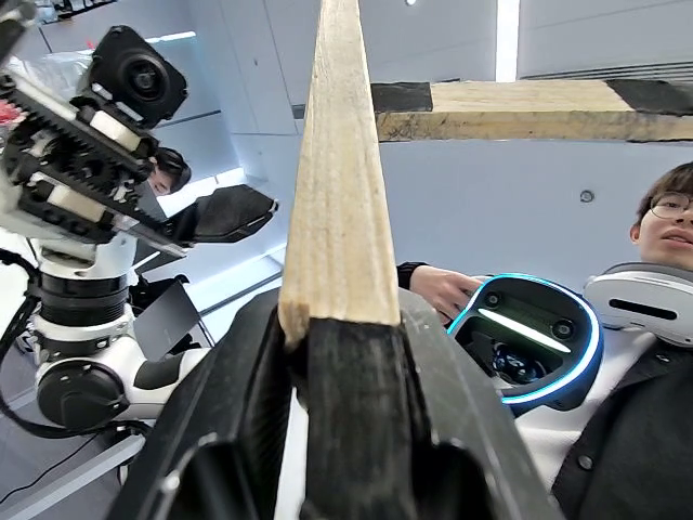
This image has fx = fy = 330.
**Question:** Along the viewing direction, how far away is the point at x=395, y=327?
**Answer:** Roughly 62 millimetres.

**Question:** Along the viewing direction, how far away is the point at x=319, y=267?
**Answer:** Roughly 67 millimetres.

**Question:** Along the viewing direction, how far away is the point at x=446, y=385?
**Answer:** Roughly 57 millimetres.

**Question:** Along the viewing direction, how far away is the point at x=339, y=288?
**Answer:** Roughly 65 millimetres.

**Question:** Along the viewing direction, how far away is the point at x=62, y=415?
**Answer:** Roughly 285 millimetres.

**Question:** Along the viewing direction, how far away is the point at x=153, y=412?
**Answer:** Roughly 314 millimetres.

